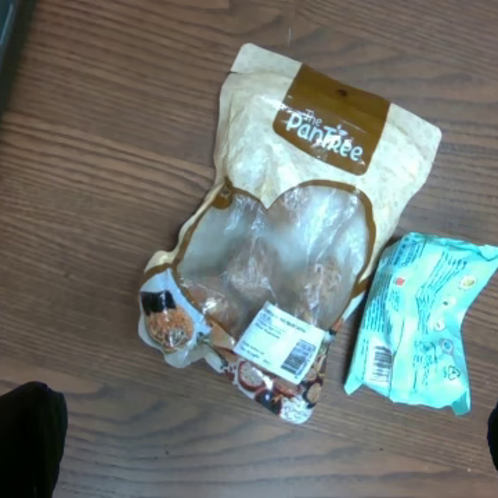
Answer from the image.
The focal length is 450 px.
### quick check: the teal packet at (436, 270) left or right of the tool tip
right

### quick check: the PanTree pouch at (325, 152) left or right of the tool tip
right

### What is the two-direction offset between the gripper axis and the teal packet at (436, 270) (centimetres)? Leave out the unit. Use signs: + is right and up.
10.5, -6.7

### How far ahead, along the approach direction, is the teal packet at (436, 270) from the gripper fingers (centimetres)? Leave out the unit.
18.5

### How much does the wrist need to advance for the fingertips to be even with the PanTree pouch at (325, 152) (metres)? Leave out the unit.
0.219

